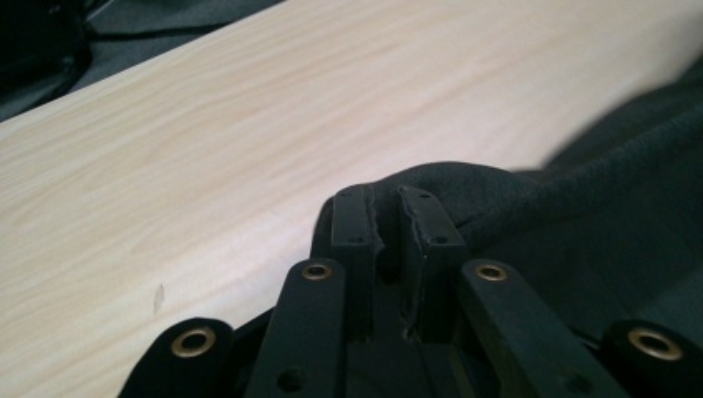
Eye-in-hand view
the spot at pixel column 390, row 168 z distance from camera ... 24 centimetres
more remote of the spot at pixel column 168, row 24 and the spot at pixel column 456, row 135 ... the spot at pixel column 168, row 24
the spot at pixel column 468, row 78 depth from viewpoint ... 27 centimetres
